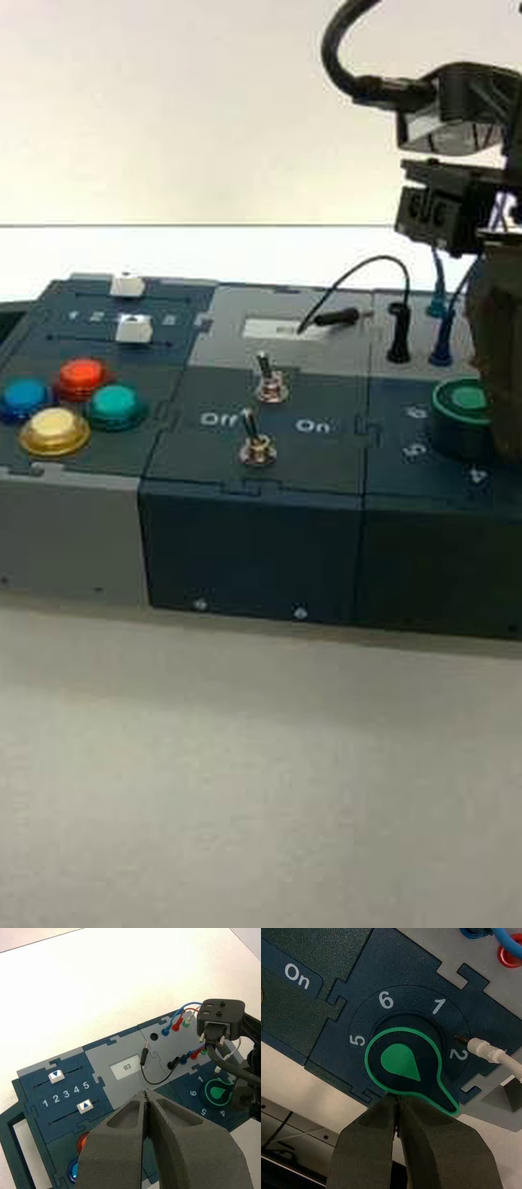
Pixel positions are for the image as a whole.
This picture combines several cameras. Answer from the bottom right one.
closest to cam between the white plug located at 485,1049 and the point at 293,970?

the white plug located at 485,1049

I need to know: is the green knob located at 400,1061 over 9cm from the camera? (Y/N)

Y

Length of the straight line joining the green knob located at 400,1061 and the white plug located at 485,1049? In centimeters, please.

4.2cm

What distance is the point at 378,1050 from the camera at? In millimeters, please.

124mm

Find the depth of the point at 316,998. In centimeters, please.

13.7cm

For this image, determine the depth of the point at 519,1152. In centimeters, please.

28.5cm

